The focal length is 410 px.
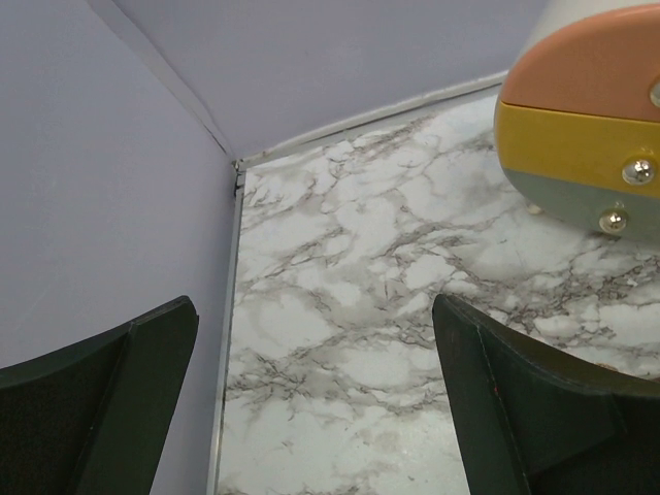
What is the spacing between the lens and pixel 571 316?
0.399 m

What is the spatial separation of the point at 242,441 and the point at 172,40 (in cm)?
51.6

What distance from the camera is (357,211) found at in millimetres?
555

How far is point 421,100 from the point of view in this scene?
0.609 meters

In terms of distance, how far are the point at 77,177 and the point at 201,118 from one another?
0.882 ft

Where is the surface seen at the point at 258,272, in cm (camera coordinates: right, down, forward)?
(-10.6, 2.8, 56.7)

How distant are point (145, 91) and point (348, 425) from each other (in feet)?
1.615

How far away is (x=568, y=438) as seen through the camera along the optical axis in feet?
0.214

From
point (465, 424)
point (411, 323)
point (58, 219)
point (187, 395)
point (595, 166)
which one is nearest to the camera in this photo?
point (465, 424)

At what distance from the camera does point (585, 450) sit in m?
0.061

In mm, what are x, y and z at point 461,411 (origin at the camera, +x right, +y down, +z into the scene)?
(38, 47, 119)

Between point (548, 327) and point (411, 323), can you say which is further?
point (411, 323)

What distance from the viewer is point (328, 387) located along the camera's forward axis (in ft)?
1.492

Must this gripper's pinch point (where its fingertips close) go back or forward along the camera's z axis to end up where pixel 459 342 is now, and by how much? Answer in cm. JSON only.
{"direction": "back", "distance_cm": 2.9}

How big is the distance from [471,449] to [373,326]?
1.181 feet

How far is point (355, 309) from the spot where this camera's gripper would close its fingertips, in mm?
343

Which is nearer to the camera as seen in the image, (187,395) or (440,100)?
(187,395)

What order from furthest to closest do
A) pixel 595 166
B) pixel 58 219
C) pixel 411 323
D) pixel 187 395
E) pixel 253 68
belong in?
1. pixel 253 68
2. pixel 187 395
3. pixel 411 323
4. pixel 58 219
5. pixel 595 166

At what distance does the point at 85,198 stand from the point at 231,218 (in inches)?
10.71

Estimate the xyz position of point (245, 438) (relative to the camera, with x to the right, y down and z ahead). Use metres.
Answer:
(-0.101, 0.213, 0.461)

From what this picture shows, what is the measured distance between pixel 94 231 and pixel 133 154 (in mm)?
125

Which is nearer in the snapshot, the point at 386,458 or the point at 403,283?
the point at 386,458

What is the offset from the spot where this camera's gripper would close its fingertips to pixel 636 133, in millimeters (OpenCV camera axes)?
(226, -105, 140)

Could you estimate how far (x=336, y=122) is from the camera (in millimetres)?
650

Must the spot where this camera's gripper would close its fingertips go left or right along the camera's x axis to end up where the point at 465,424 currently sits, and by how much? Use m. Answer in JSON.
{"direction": "right", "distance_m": 0.045}

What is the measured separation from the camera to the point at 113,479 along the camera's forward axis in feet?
0.301

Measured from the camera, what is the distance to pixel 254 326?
20.82 inches
